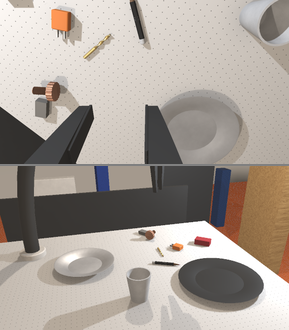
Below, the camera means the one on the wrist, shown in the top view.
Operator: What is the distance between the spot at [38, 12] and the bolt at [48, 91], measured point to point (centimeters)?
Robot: The distance is about 14 centimeters.
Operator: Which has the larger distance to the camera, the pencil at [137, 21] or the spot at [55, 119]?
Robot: Probably the spot at [55, 119].
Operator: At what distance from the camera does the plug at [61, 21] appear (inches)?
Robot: Approximately 13 inches.
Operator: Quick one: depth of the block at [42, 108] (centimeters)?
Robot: Looks like 40 centimeters.
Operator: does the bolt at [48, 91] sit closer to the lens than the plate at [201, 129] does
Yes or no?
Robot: yes
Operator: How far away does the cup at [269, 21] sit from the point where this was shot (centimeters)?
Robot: The camera is 32 centimeters from the cup at [269, 21].
